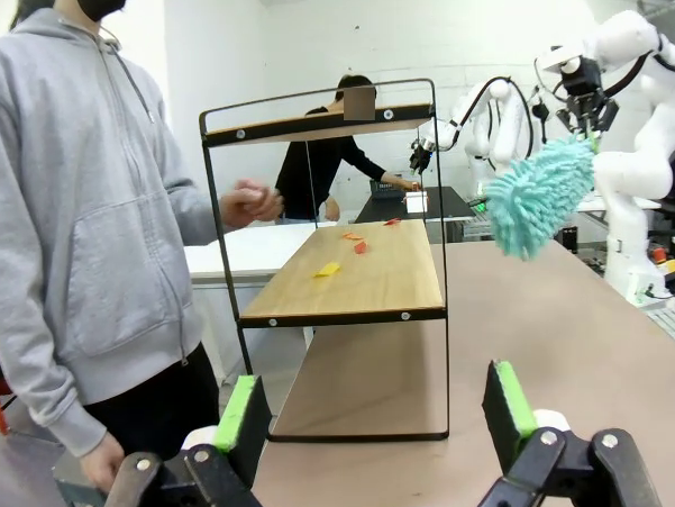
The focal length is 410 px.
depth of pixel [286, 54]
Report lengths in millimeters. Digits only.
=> 3463
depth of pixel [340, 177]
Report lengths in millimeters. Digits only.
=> 3685
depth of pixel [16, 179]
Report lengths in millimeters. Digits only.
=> 373
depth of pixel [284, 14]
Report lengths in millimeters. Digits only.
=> 3357
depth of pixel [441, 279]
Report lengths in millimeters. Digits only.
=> 866
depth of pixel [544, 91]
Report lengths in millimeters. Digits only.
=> 3227
